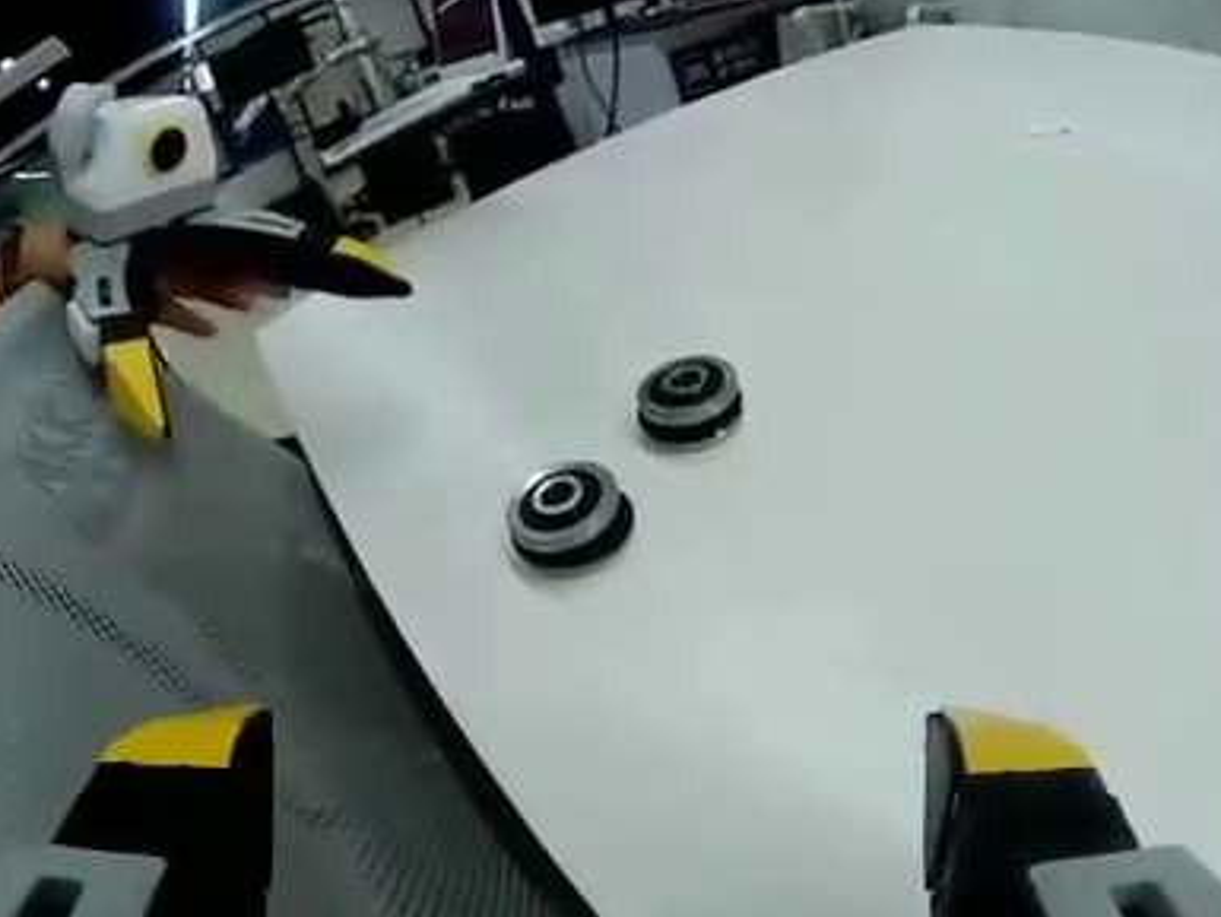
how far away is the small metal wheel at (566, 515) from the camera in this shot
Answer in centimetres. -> 23 cm
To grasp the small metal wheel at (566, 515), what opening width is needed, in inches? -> 2 in
